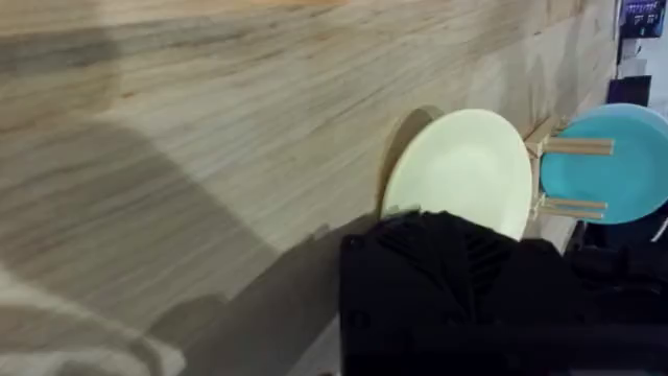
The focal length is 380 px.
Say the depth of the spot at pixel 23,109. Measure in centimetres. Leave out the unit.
8.3

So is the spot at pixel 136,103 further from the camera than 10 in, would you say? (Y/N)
N

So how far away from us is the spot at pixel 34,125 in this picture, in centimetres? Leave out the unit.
8.5

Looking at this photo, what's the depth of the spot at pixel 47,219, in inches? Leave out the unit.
3.5

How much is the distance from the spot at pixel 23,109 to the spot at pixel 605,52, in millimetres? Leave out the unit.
955

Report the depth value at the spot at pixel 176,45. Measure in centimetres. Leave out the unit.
10.7

